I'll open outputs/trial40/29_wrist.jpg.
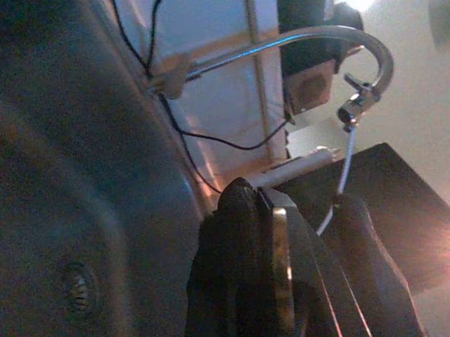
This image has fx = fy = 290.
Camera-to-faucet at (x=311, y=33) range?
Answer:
15.6 inches
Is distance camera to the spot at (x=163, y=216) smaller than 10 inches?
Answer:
no
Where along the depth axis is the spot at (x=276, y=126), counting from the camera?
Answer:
26.3 inches
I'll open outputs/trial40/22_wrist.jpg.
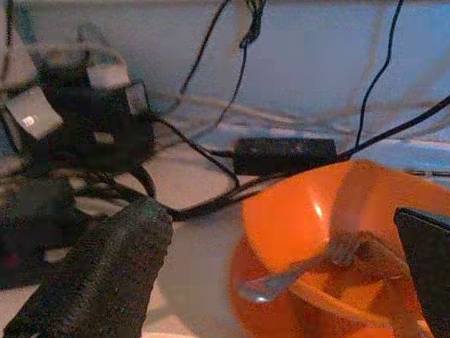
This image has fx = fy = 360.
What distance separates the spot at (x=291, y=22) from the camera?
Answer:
16.4 inches
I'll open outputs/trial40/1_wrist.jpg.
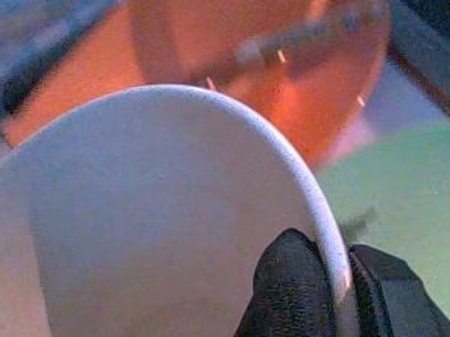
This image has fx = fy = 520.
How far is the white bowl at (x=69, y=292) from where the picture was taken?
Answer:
6.6 inches
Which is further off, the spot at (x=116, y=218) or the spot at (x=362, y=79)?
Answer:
the spot at (x=362, y=79)
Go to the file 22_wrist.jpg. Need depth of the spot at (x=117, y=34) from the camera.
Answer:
20.5 inches
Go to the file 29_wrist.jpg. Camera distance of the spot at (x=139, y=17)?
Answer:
15.3 inches
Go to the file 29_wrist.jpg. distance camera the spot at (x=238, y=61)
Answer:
19.8 inches
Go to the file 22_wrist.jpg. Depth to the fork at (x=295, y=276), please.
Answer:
8.3 inches
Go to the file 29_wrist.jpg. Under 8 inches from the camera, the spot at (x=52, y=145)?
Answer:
no
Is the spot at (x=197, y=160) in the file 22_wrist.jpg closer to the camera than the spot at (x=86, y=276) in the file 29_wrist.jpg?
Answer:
no
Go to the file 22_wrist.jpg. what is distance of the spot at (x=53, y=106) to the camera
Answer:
18.2 inches
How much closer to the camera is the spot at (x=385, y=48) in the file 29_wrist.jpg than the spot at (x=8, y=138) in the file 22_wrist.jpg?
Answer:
5.8 inches
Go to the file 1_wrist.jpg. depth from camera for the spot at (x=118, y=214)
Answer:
6.3 inches
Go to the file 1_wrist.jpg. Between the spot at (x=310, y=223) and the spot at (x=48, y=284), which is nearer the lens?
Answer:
the spot at (x=310, y=223)
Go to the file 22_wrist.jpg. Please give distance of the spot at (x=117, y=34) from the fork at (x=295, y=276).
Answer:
17.5 inches
